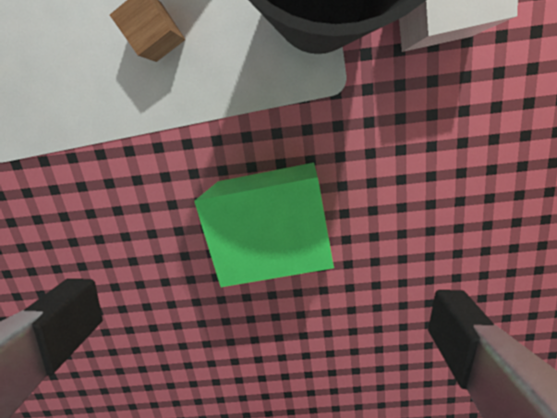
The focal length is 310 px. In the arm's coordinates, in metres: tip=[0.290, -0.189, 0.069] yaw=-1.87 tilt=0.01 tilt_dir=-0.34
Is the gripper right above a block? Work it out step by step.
Block: at (266, 226)
Spot straight below the gripper: (278, 229)
Offset right in the picture: about -0.007 m
Offset up in the picture: about 0.002 m
Picture right, in the arm's axes = (cos(yaw), sin(yaw)) = (cos(-1.87), sin(-1.87)) = (-0.295, -0.956)
Picture up, in the arm's axes = (-sin(yaw), cos(yaw)) = (0.956, -0.295)
Move = offset right * picture right + offset up * picture up = -0.007 * (-0.295, -0.956) + 0.002 * (0.956, -0.295) = (0.004, 0.006) m
Goal = tip + move = (0.290, -0.189) + (0.004, 0.006) = (0.294, -0.183) m
Length of the move = sqrt(0.004^2 + 0.006^2) = 0.007 m
Lined up (within 0.02 m)? 0.007 < 0.02, so yes
